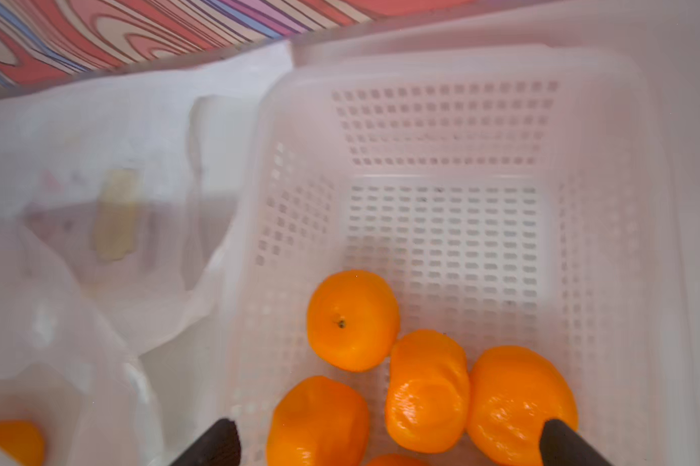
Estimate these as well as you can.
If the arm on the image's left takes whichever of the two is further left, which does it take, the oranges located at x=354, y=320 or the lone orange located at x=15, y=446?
the lone orange
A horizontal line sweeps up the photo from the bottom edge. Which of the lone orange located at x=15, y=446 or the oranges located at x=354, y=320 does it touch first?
the lone orange
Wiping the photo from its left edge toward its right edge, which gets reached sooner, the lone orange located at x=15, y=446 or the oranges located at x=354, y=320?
the lone orange
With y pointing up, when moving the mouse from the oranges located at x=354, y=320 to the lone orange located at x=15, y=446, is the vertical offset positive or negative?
negative
